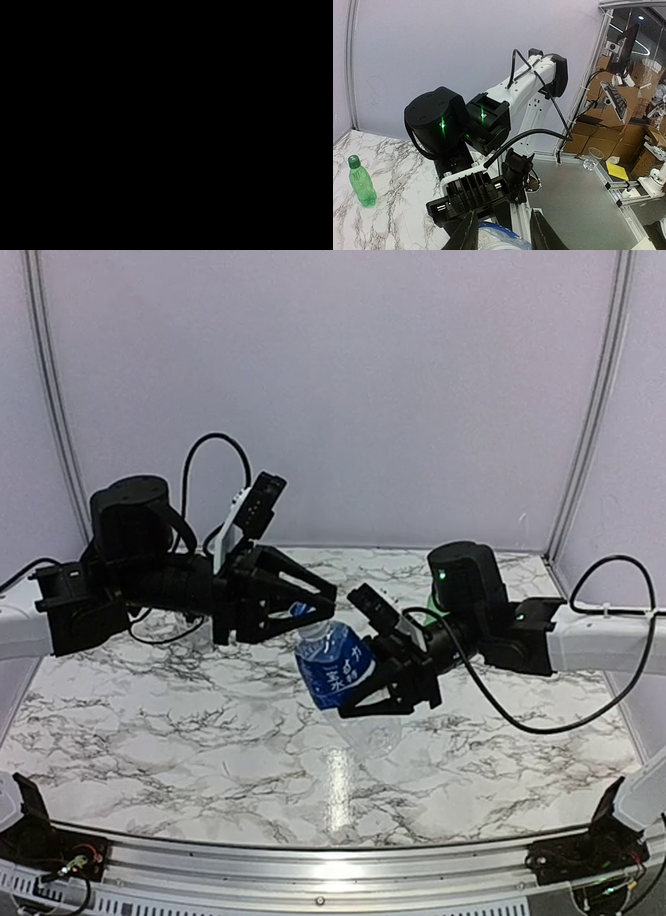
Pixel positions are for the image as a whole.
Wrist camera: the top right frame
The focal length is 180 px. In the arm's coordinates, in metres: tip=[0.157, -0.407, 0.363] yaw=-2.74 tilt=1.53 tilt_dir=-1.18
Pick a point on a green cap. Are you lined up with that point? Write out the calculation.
Green cap: at (353, 162)
Where the gripper would land if lowered vertically: (493, 243)
Error right in the image ≈ -0.313 m
Error up in the image ≈ 0.174 m
Image right, in the arm's axes = (cos(yaw), sin(yaw)) = (cos(-2.74), sin(-2.74)) = (-0.920, -0.391)
Image up, in the arm's axes = (-sin(yaw), cos(yaw)) = (0.391, -0.920)
Move = error right × image right + error up × image up = -0.313 × (-0.920, -0.391) + 0.174 × (0.391, -0.920) = (0.356, -0.038) m
Target = tip + move = (0.157, -0.407) + (0.356, -0.038) = (0.513, -0.445) m
Length of the move = √(0.356² + (-0.038)²) = 0.358 m
Lined up (within 0.02 m)? 0.358 ≥ 0.02, so no
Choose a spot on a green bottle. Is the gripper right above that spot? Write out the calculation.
Green bottle: at (360, 182)
Where the gripper would land if lowered vertically: (493, 243)
Error right in the image ≈ -0.307 m
Error up in the image ≈ 0.170 m
Image right, in the arm's axes = (cos(yaw), sin(yaw)) = (cos(-2.74), sin(-2.74)) = (-0.920, -0.391)
Image up, in the arm's axes = (-sin(yaw), cos(yaw)) = (0.391, -0.920)
Move = error right × image right + error up × image up = -0.307 × (-0.920, -0.391) + 0.170 × (0.391, -0.920) = (0.349, -0.036) m
Target = tip + move = (0.157, -0.407) + (0.349, -0.036) = (0.506, -0.443) m
Length of the move = √(0.349² + (-0.036)²) = 0.351 m
Lined up (within 0.02 m)? 0.351 ≥ 0.02, so no
